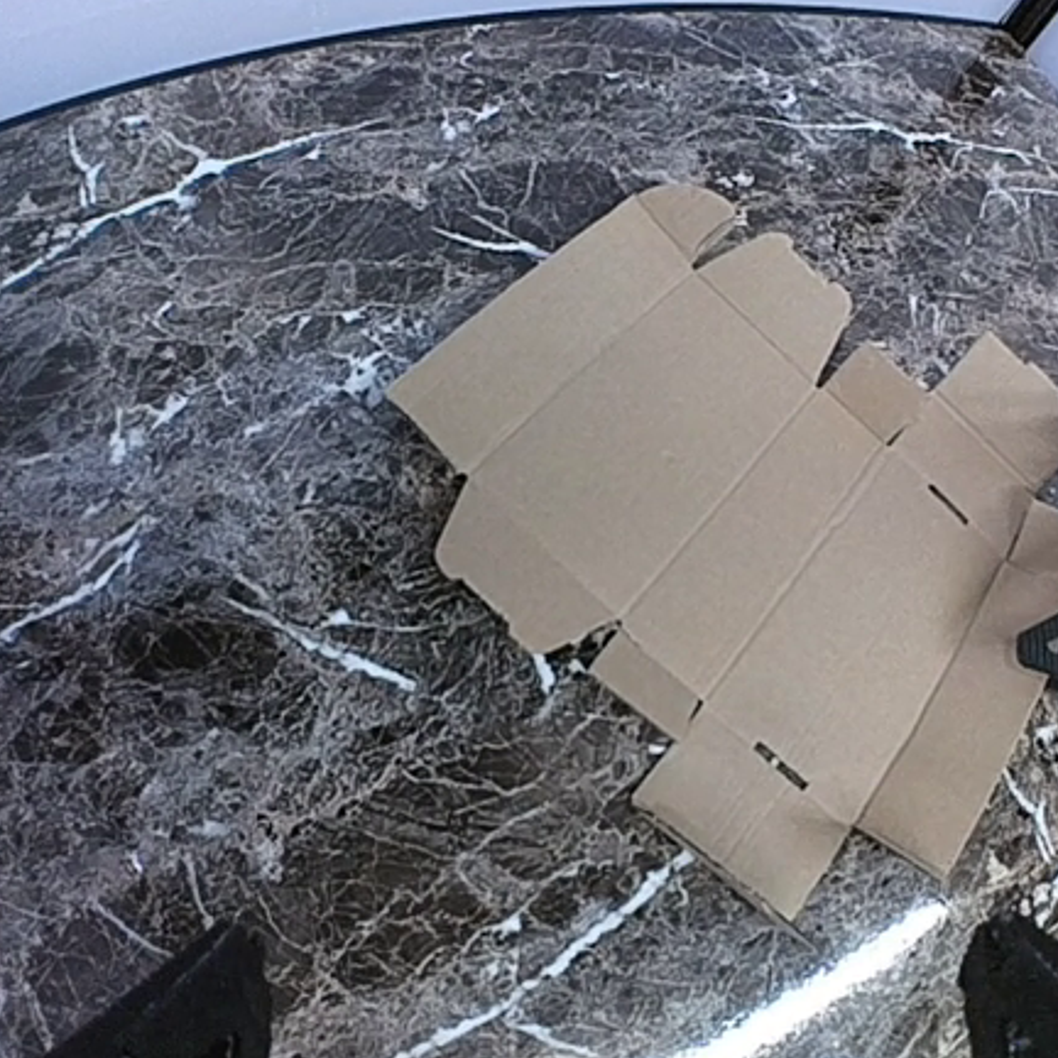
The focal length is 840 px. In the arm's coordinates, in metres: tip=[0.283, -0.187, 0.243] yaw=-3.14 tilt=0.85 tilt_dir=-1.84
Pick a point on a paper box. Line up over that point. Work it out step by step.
Paper box: at (816, 566)
Where the gripper would land: (454, 898)
Offset right in the image ≈ 0.164 m
Offset up in the image ≈ 0.149 m
Image right, in the arm's axes = (cos(yaw), sin(yaw)) = (cos(-3.14), sin(-3.14)) = (-1.000, -0.002)
Image up, in the arm's axes = (-sin(yaw), cos(yaw)) = (0.002, -1.000)
Move = offset right × image right + offset up × image up = 0.164 × (-1.000, -0.002) + 0.149 × (0.002, -1.000) = (-0.164, -0.149) m
Target = tip + move = (0.283, -0.187) + (-0.164, -0.149) = (0.119, -0.336) m
Distance to move = √((-0.164)² + (-0.149)²) = 0.222 m
Lined up before the move (within 0.02 m)? 0.222 ≥ 0.02, so no
